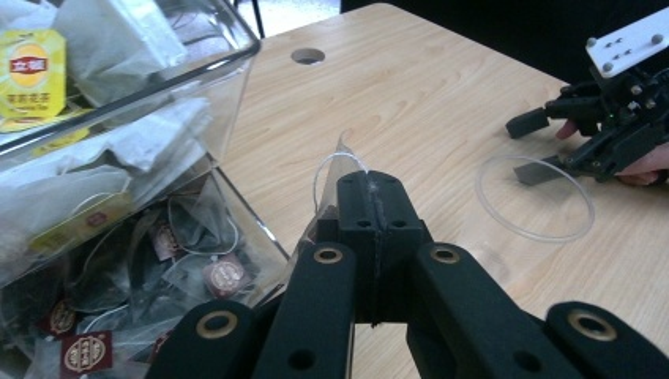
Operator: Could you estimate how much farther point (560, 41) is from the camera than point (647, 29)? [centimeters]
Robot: ~76.3 centimetres
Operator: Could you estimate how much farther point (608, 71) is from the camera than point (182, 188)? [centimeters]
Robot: ~8.3 centimetres
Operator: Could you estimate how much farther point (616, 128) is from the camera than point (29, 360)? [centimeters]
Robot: ~13.4 centimetres
